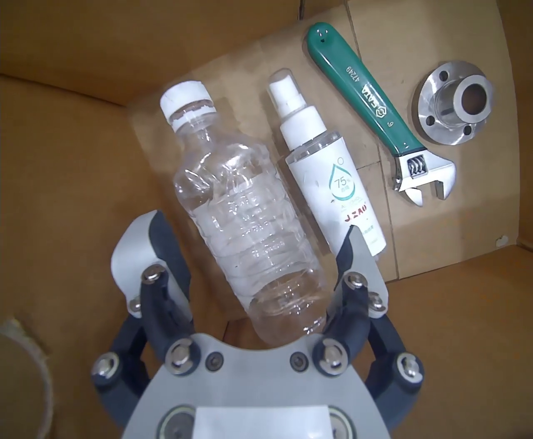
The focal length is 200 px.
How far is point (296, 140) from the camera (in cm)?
13.5
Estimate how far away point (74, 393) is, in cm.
9.1
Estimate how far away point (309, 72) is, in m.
0.139
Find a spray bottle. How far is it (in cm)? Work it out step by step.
Location: (328, 166)
Opposite edges: (294, 178), (349, 153)
Size in the image = sqrt((349 - 294)**2 + (178 - 153)**2) = 60 px
Real size ~ 3.9 cm
Depth = focal length * real size / size in the image = 200 * 3.9 / 60 = 13.0 cm
